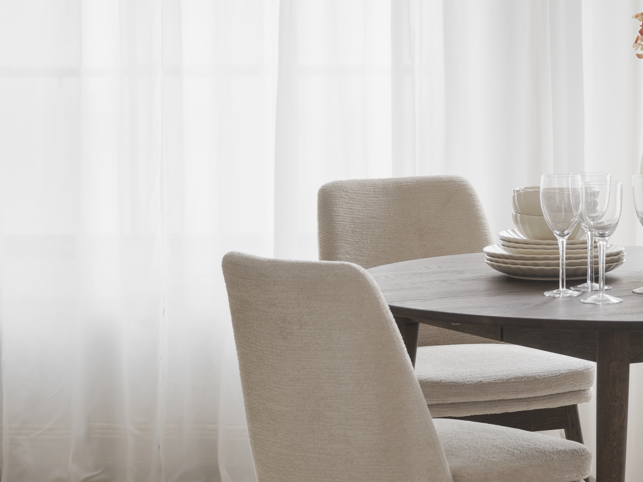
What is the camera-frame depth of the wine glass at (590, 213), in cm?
535.2
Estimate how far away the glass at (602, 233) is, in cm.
511.3
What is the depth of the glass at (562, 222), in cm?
522.5
